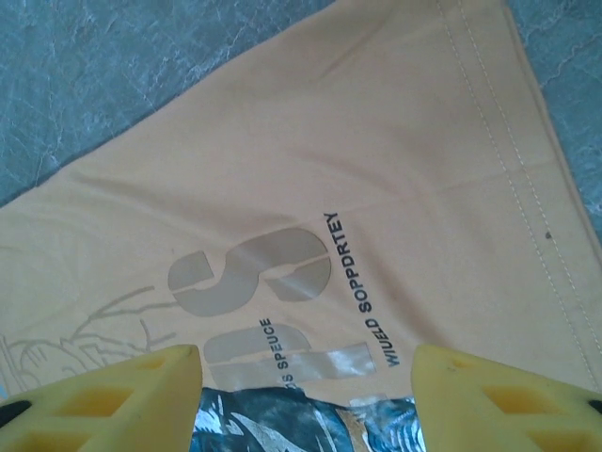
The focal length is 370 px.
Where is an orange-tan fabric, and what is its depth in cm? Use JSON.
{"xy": [356, 197], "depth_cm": 16.6}
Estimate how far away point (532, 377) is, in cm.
7.1
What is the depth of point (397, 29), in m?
0.144
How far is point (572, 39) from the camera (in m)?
0.128
